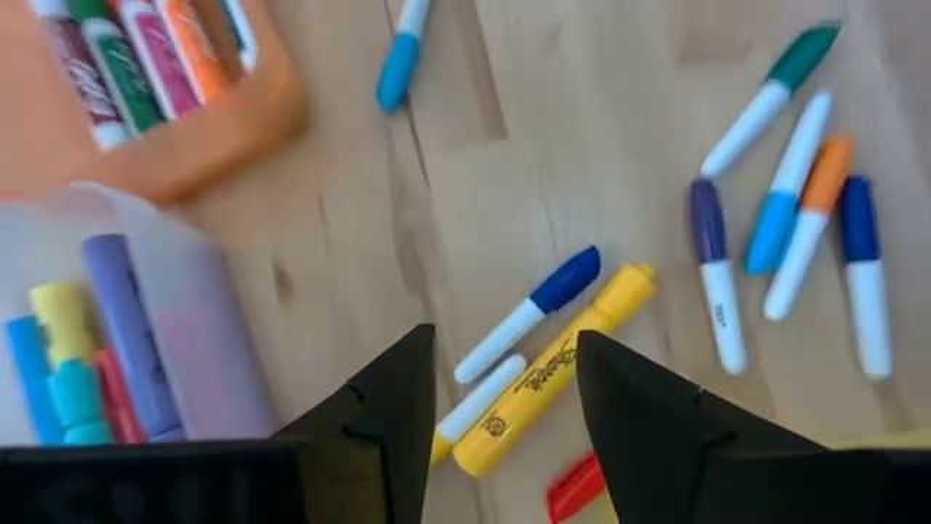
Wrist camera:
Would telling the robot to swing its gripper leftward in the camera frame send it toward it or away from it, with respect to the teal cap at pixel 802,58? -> away from it
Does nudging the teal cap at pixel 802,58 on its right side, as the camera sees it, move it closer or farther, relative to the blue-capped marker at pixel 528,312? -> closer
